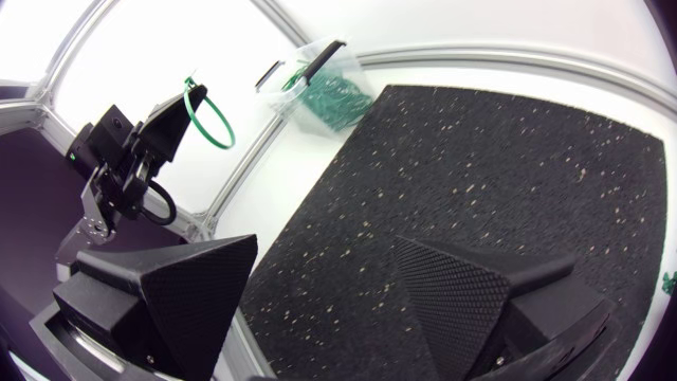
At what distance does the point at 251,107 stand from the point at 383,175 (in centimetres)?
54.5

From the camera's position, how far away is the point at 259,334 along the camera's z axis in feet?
1.154

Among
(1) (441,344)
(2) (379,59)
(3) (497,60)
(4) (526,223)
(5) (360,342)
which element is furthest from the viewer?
(2) (379,59)

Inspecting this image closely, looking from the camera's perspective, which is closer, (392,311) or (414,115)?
(392,311)

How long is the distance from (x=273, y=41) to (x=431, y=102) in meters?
0.581

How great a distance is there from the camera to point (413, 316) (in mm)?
233

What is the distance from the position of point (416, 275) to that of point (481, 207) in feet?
0.734

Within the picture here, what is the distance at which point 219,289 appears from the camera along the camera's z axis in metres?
0.070

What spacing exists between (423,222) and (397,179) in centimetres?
8.9

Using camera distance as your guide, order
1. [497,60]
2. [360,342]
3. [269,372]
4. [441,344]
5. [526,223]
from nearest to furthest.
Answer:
1. [441,344]
2. [526,223]
3. [360,342]
4. [269,372]
5. [497,60]

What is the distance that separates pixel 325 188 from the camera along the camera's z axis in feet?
1.489

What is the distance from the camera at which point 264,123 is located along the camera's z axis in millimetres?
780

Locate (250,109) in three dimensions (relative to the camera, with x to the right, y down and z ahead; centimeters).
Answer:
(-25.8, -22.6, 73.9)

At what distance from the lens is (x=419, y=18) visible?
16.50 inches

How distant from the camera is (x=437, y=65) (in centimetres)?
45.7

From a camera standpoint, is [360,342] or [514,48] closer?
[360,342]

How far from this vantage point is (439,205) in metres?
0.291

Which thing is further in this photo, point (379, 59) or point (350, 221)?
point (379, 59)

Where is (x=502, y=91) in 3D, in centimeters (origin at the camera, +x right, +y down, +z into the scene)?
(30.1, -15.0, 31.6)

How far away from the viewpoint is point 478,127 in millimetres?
307

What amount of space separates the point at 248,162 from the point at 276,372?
2.013 ft

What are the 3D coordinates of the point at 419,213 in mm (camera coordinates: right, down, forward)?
(122, 47, 305)

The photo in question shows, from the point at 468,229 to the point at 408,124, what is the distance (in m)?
0.224
